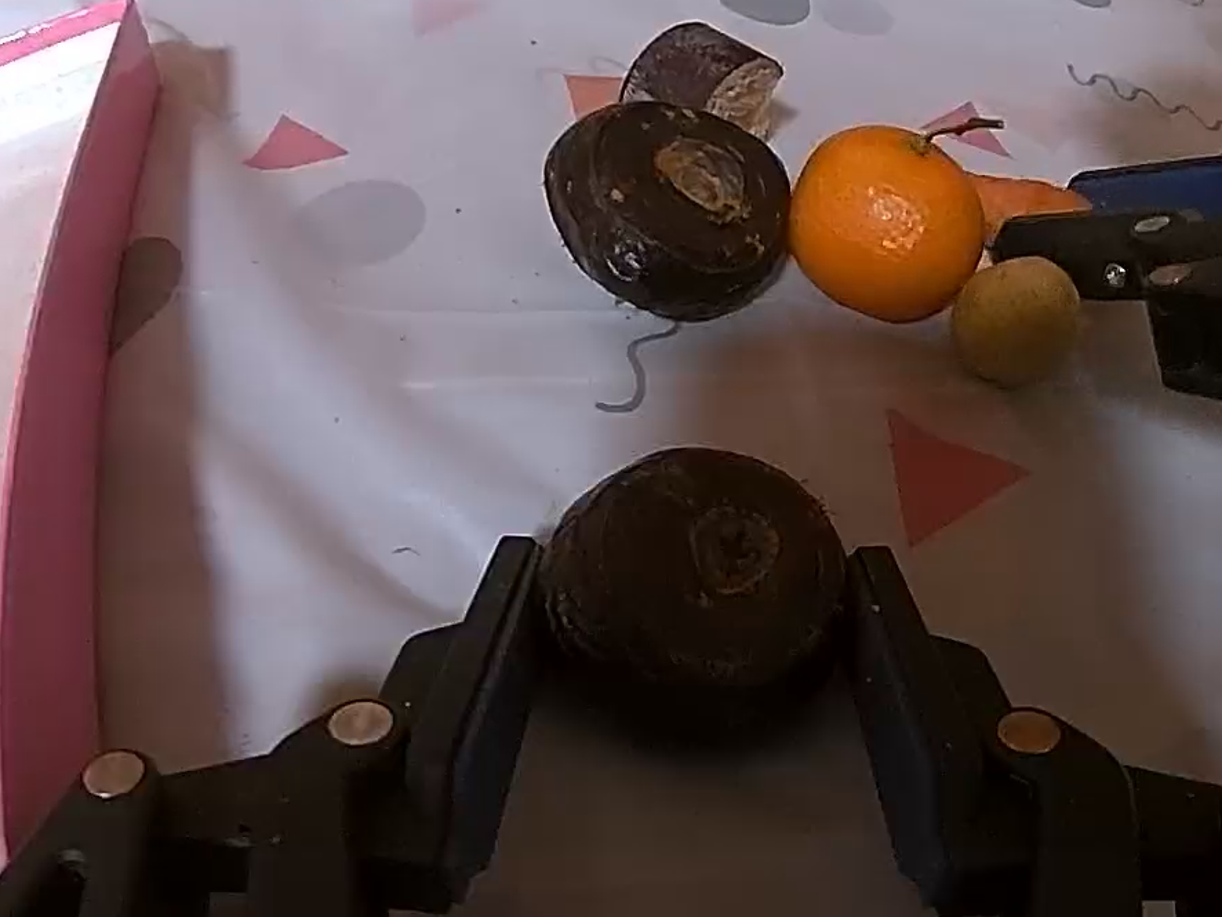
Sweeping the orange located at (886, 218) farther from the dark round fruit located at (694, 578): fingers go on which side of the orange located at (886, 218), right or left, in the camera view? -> left
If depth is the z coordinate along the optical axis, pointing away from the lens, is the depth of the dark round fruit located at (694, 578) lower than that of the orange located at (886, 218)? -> yes
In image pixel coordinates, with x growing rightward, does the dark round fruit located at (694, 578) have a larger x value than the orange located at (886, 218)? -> no
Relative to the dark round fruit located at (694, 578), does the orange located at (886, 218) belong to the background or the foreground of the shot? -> the background
